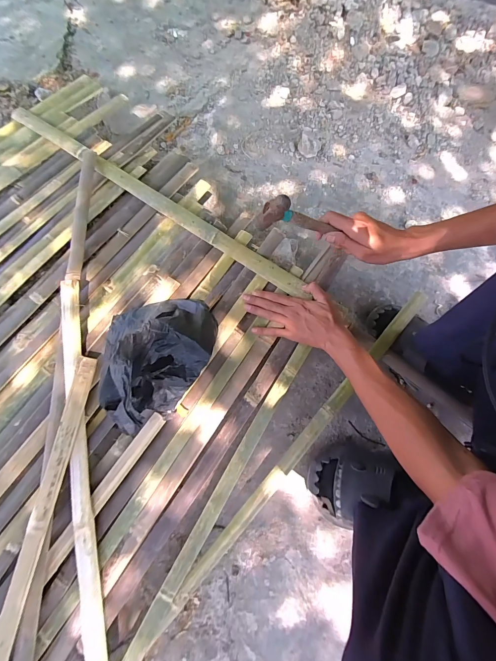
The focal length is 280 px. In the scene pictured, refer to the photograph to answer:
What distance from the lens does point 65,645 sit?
0.54 metres

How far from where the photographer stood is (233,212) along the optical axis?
70.4cm

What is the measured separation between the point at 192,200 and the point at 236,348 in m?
0.36

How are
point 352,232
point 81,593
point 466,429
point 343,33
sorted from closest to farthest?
point 352,232, point 81,593, point 466,429, point 343,33

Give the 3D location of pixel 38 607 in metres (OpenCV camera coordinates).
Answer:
(-0.313, 0.414, 0.537)

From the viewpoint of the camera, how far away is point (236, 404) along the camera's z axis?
1.825ft

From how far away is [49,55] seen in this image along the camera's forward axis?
2.870ft

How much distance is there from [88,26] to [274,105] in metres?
0.78

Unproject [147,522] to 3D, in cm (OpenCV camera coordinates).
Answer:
(-16.0, 31.0, 54.4)

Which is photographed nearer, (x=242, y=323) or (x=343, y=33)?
(x=242, y=323)

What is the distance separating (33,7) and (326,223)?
1.46 metres

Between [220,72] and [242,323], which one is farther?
[220,72]

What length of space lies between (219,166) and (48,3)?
1.02 m

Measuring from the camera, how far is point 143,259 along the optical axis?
23.94 inches

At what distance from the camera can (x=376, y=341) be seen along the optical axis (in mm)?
574

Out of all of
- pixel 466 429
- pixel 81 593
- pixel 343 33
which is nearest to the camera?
pixel 81 593

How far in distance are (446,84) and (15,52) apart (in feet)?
4.63

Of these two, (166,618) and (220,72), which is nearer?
(166,618)

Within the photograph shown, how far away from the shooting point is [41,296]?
23.76 inches

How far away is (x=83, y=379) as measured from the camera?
0.54 m

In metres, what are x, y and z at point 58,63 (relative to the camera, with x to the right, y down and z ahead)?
(-0.590, -0.845, 0.843)

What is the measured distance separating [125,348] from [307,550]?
0.49 m

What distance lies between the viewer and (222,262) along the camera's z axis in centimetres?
59.6
